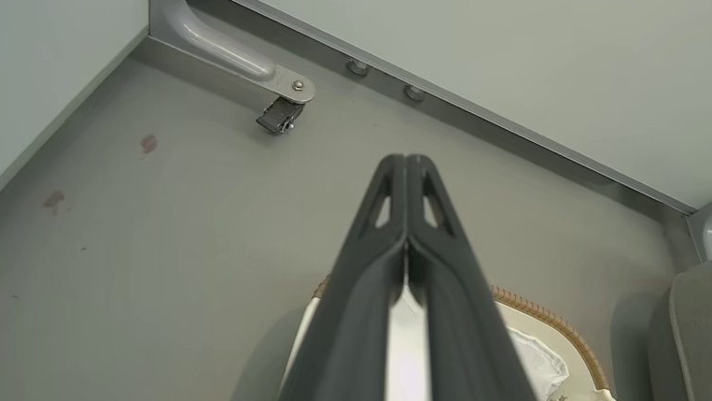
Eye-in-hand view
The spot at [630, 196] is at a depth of 0.844 m.
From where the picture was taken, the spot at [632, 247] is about 0.772 m away.
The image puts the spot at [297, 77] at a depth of 0.589 m.
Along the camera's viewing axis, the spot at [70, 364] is 0.432 m out.
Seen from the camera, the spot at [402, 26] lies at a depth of 0.606 m.
